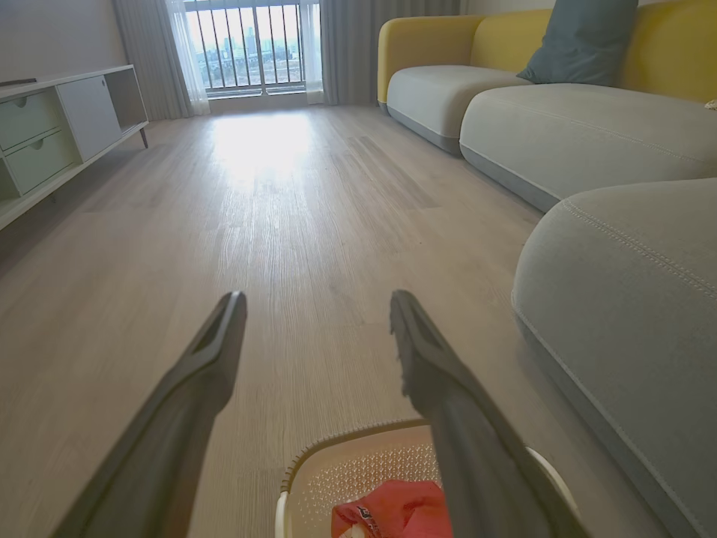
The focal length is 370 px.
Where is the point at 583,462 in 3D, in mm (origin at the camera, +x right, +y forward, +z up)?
(348, 593, -301)

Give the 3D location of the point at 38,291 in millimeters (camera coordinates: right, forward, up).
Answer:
(-916, 964, -65)

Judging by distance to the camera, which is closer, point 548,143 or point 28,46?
point 548,143

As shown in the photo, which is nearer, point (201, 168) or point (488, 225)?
point (488, 225)

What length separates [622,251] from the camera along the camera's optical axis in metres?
0.497

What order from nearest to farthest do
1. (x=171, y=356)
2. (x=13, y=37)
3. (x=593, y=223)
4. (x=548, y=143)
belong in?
(x=593, y=223) < (x=171, y=356) < (x=548, y=143) < (x=13, y=37)

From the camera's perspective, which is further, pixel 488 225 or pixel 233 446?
pixel 488 225

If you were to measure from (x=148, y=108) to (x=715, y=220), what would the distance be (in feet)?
11.412

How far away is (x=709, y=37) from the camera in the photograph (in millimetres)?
1160

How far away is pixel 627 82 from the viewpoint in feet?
4.736

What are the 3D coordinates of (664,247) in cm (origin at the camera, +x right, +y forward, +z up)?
(37.1, 46.3, 2.6)

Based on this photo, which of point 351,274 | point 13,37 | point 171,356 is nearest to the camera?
point 171,356

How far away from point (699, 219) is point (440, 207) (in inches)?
35.90

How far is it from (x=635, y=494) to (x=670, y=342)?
28.0 centimetres

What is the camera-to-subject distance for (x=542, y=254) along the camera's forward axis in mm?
631

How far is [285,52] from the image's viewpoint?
3091 mm

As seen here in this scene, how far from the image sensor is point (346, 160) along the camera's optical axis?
1867 millimetres

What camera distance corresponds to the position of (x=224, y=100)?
306.3 cm

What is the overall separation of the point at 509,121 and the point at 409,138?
0.898 metres

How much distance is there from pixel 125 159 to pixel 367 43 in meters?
2.185

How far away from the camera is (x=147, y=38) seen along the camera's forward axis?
261.3 centimetres

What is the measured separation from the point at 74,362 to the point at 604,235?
1020mm

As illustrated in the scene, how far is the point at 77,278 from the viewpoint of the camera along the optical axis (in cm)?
101.3
